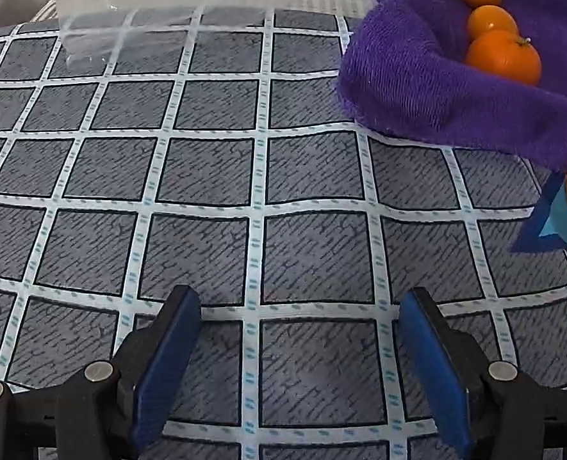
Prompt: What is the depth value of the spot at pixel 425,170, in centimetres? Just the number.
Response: 15.7

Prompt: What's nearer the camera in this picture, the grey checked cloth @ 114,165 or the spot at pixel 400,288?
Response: spot at pixel 400,288

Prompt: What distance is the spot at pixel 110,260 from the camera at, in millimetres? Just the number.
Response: 130

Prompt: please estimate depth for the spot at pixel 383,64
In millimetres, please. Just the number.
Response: 148

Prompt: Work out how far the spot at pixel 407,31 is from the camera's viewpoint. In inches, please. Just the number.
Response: 5.6

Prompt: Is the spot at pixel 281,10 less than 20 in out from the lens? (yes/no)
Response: yes

